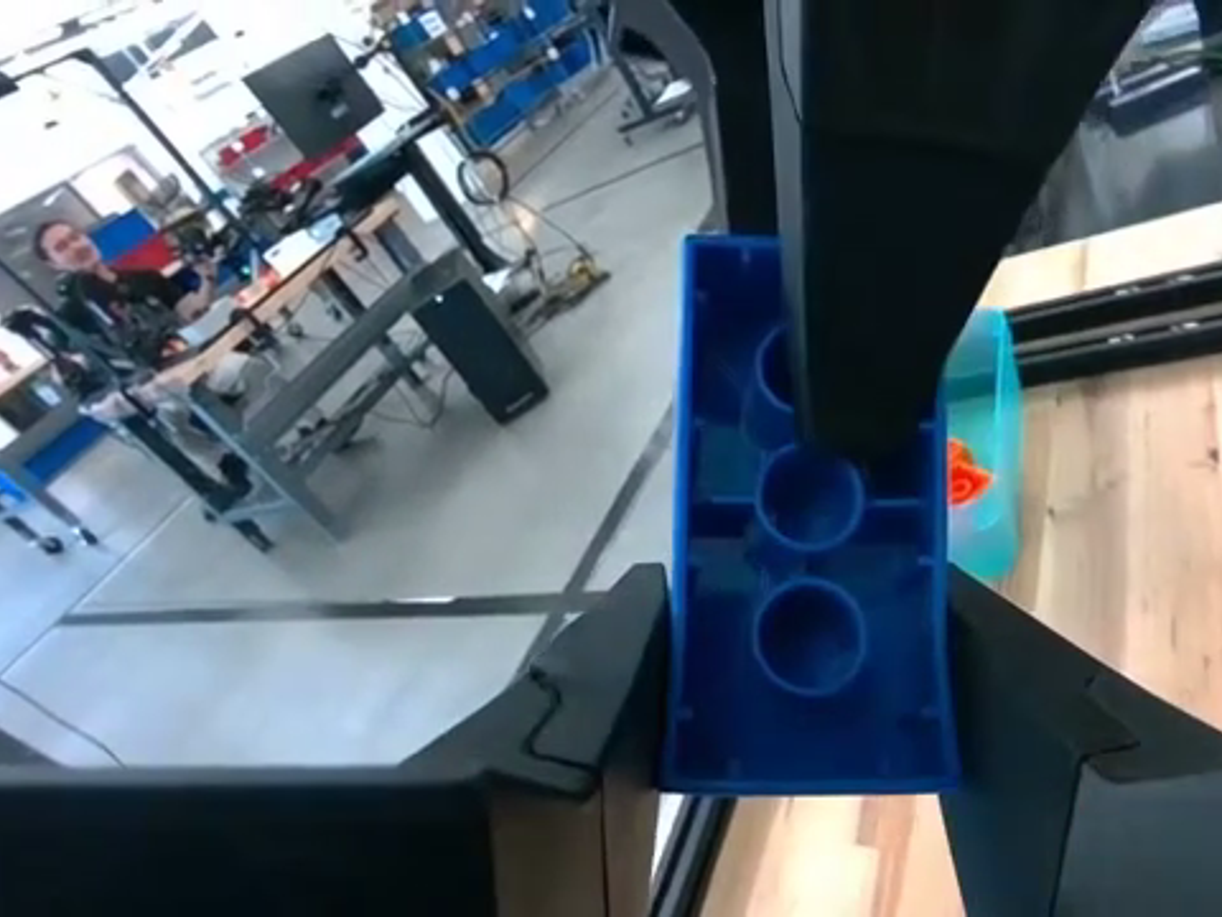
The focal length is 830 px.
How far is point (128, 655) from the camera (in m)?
3.421
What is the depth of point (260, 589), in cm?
335.2
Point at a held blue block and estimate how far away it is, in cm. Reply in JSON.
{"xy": [813, 520], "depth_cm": 9.7}
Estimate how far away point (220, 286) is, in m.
3.473
